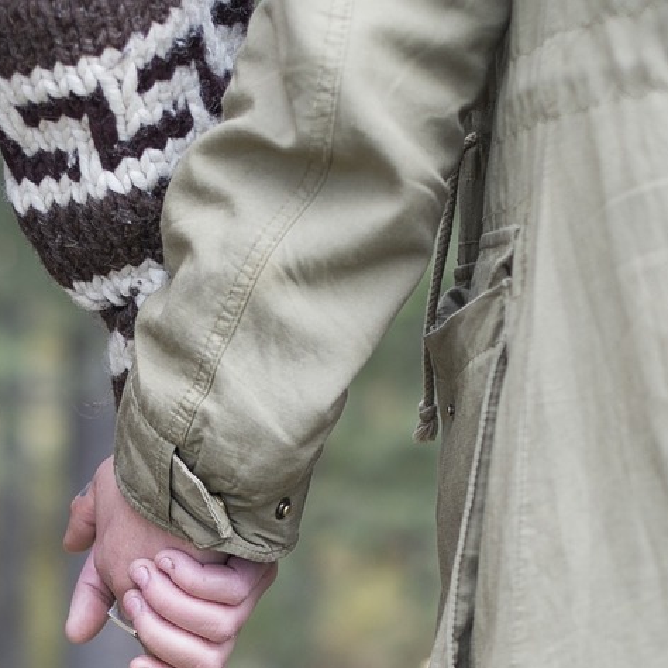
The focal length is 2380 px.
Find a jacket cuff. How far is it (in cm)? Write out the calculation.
Location: (195, 501)
Opposite edges: (114, 448), (291, 548)
Apparent size = sqrt((291 - 114)**2 + (548 - 448)**2) = 203 px
Real size ~ 11.6 cm
Depth = focal length * real size / apparent size = 2380 * 11.6 / 203 = 136.0 cm
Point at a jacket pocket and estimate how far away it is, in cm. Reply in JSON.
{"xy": [462, 501], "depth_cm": 130.7}
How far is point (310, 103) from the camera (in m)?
1.277
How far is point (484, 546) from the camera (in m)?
1.275
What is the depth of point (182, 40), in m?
1.336
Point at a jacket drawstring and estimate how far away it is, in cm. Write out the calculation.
Location: (438, 289)
Opposite edges: (420, 441), (471, 130)
Apparent size = sqrt((471 - 420)**2 + (441 - 130)**2) = 315 px
Real size ~ 18.6 cm
Depth = focal length * real size / apparent size = 2380 * 18.6 / 315 = 140.5 cm
